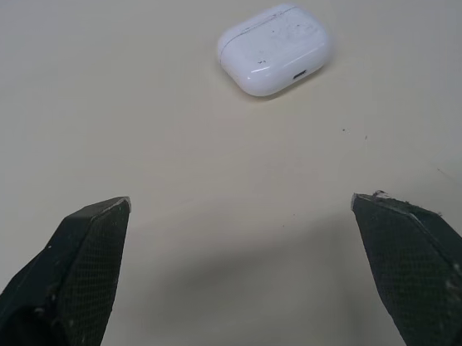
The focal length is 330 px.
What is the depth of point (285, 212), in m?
0.122
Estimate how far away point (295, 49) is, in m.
0.143
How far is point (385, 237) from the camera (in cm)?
8.1
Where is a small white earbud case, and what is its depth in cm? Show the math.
Position in the image: (281, 46)
Edge pixels: (228, 73), (321, 25)
Size in pixels = sqrt((321 - 228)**2 + (73 - 25)**2) = 105 px
True size ~ 4.7 cm
Depth = focal length * true size / size in pixels = 330 * 4.7 / 105 = 14.8 cm
